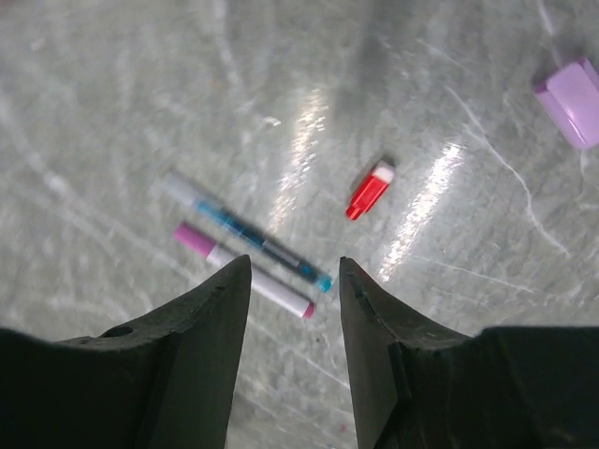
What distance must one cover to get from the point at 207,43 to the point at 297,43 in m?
0.051

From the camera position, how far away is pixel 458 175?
0.213 metres

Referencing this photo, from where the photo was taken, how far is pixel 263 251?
267 mm

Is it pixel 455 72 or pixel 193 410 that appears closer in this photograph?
pixel 193 410

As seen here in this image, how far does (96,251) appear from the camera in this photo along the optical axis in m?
0.315

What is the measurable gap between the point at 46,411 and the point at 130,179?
0.251 metres

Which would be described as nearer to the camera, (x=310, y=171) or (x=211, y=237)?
(x=310, y=171)

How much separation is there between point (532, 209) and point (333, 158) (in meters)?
0.121

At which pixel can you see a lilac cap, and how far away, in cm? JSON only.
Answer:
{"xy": [573, 101], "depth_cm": 16.7}

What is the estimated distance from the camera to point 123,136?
0.247m

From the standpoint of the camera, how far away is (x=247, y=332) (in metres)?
0.330

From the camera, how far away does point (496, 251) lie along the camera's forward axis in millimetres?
234

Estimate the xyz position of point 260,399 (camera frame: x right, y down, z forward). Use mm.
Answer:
(-48, 187, 385)

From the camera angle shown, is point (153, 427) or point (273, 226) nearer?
point (153, 427)

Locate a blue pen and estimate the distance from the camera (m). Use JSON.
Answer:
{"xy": [248, 234], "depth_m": 0.264}

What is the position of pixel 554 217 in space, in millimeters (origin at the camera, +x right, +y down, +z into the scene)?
(146, -3, 214)

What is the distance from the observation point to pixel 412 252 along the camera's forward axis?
24.7 centimetres

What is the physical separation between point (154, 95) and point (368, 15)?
0.135 meters

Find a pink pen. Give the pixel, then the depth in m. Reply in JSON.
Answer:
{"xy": [271, 287], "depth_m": 0.287}

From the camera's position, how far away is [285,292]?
288 millimetres

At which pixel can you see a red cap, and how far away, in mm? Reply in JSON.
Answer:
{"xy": [370, 190], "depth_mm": 217}
